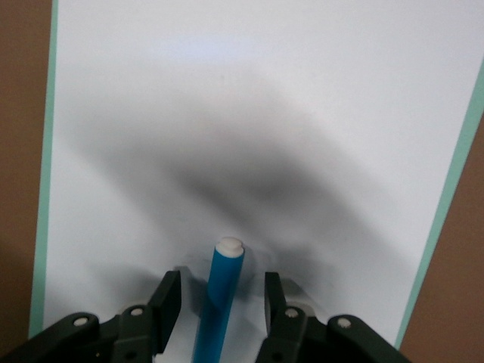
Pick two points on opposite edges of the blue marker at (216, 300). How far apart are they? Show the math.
Real size ≈ 1.4 cm
Edges: (205, 298), (231, 303)
Apparent size = √((231 − 205)² + (303 − 298)²) = 26 px
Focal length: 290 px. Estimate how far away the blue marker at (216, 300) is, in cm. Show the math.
Depth = focal length × real size ÷ apparent size = 290 × 1.4 ÷ 26 = 15.6 cm
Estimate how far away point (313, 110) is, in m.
0.149
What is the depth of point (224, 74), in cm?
14.8
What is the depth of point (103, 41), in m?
0.147
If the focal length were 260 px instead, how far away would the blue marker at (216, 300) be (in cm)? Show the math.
Depth = focal length × real size ÷ apparent size = 260 × 1.4 ÷ 26 = 14.0 cm
